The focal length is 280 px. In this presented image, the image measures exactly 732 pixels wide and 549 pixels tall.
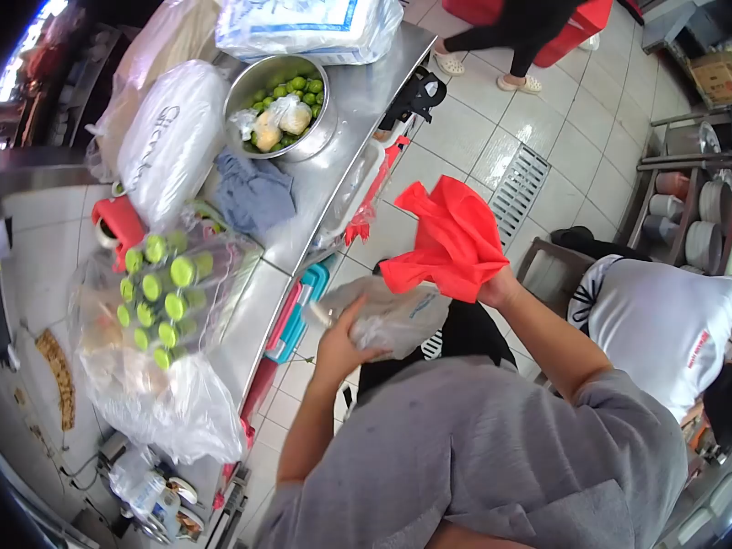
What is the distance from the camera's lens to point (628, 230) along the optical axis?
101.0 cm

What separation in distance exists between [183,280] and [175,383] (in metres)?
0.34

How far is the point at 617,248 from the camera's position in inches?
41.64

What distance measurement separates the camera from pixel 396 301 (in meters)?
0.54

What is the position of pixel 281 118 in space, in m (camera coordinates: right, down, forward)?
(-0.140, -0.249, 0.388)

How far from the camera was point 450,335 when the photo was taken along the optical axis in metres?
0.71

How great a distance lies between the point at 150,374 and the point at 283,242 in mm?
453

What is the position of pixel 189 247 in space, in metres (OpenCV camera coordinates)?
(-0.288, -0.044, 0.393)

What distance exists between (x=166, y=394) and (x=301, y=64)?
749 mm

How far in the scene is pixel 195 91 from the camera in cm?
30.9

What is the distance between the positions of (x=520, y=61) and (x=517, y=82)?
14.5cm

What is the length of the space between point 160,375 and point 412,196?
0.64 metres

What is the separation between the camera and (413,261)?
1.239 feet

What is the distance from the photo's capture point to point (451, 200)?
354 mm

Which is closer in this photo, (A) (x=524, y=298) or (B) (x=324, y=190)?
(A) (x=524, y=298)

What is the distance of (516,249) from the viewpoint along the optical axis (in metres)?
1.20

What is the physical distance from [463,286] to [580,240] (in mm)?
1188

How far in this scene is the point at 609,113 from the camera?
36.29 inches

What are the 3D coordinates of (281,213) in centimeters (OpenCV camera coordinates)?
(-14.5, -10.3, 45.6)
